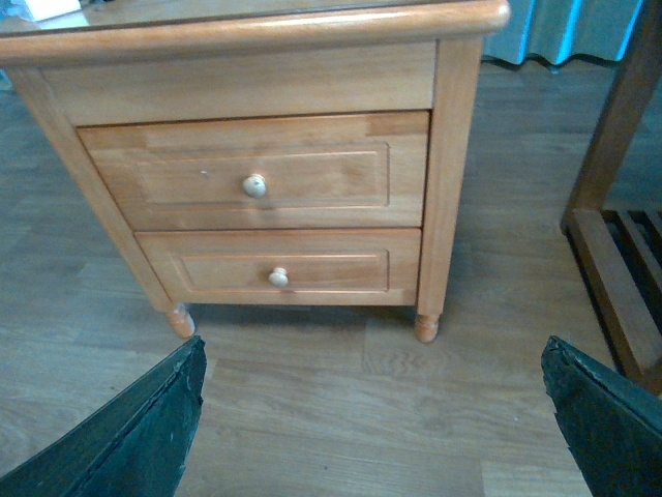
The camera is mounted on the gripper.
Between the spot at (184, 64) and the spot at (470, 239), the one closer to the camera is the spot at (184, 64).
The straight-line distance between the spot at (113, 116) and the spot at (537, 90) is one hundred thirty-one centimetres.
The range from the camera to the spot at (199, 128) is forty-two centimetres.
